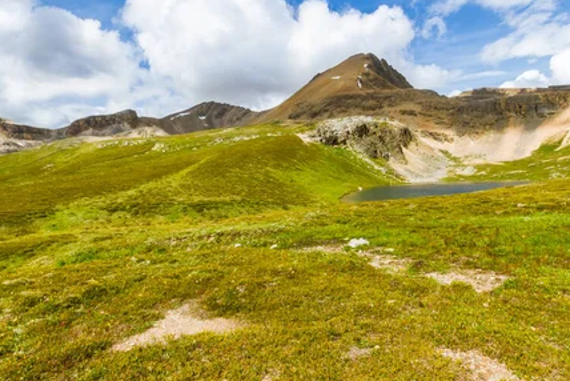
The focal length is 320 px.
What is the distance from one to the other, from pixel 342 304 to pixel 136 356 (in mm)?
9410

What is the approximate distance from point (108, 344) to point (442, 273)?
18677mm

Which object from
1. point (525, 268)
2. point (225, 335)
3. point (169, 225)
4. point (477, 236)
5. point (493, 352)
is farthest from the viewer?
point (169, 225)

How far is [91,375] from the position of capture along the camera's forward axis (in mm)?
11801

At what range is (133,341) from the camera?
566 inches

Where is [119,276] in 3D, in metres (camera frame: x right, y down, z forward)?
(-11.29, 6.06, 22.87)

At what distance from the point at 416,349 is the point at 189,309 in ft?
37.8

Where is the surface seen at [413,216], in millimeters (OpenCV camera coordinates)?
(15846, 3348, 37996)

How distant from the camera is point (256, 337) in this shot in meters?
13.4

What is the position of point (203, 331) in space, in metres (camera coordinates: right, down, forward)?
(-3.65, 6.47, 14.68)

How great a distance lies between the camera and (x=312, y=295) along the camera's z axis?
57.5ft

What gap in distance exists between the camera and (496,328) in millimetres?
12545

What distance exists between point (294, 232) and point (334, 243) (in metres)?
5.65

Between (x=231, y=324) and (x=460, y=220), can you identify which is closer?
(x=231, y=324)

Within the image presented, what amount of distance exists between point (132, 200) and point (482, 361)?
80.5 meters

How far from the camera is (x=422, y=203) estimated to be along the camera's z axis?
48.6 m

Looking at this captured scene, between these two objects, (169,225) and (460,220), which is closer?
(460,220)

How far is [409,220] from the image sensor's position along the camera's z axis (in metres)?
34.9

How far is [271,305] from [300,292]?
6.63 ft

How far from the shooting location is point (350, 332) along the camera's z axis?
13338mm

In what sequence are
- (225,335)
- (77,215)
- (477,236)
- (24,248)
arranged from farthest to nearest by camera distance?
(77,215), (24,248), (477,236), (225,335)

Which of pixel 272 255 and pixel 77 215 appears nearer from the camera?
pixel 272 255

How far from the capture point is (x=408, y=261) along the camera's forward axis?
22.6 meters
